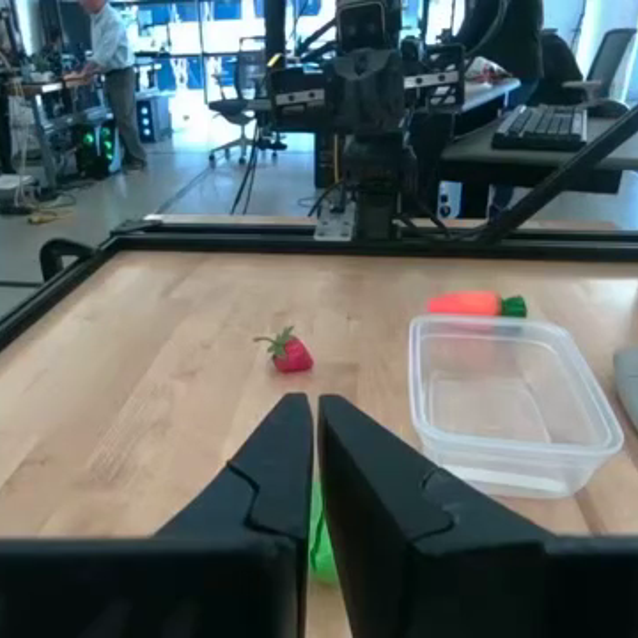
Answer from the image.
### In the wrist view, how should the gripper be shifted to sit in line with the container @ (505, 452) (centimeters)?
13.0 cm to the right and 12.9 cm down

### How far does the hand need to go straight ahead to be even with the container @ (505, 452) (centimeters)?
about 19.1 cm

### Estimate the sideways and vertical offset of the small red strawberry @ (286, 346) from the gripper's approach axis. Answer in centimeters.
0.7 cm to the right and 13.6 cm down

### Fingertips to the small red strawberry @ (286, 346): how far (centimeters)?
about 39.7 cm

